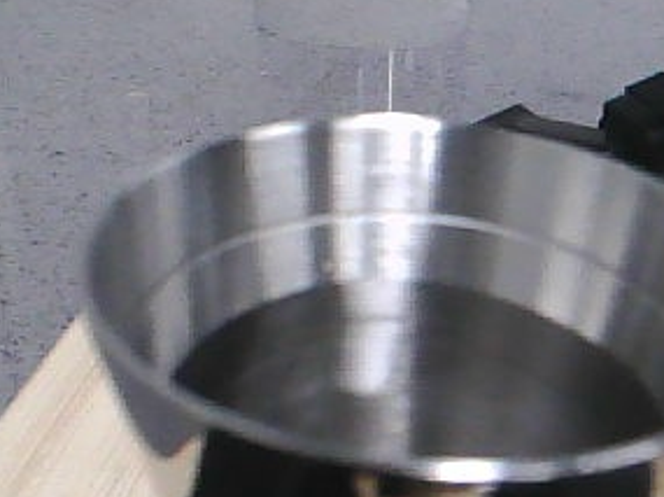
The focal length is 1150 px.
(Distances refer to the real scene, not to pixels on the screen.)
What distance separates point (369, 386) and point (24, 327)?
0.279 meters

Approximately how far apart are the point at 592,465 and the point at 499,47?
52.0cm

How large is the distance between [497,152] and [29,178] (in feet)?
1.204

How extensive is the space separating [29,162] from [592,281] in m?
0.383

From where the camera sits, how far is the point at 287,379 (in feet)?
0.308

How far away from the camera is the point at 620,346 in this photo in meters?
0.093

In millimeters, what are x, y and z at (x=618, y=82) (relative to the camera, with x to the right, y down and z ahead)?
(134, -78, 530)

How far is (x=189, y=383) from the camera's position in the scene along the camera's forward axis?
3.48 inches

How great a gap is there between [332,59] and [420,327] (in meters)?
0.461

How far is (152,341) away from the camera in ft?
0.275

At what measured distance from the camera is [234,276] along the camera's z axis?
9.2 cm

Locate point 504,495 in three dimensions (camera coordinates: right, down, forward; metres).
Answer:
(0.009, 0.013, 0.060)

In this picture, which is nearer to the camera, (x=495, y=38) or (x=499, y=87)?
(x=499, y=87)

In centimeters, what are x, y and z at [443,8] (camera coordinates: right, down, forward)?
(6.0, -13.0, 61.2)

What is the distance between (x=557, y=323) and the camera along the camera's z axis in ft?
0.315

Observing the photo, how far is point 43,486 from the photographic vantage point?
274 mm

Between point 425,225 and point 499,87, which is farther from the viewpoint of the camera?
point 499,87

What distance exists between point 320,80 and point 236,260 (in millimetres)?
441

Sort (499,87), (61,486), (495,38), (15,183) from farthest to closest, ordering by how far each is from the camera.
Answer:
1. (495,38)
2. (499,87)
3. (15,183)
4. (61,486)

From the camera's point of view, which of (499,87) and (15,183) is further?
(499,87)

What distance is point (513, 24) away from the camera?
594mm

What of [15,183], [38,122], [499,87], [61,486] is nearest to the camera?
[61,486]

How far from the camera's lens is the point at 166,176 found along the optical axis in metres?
0.085
